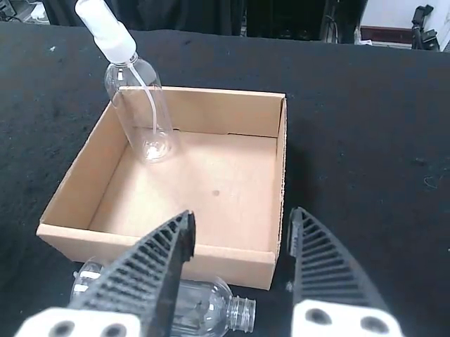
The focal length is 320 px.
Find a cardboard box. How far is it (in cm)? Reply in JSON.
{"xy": [223, 175], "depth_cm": 27.0}
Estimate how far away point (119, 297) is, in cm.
8.6
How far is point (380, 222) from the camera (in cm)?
23.9
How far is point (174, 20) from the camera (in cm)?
59.2
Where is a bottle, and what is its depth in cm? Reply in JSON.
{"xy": [145, 124], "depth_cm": 25.6}
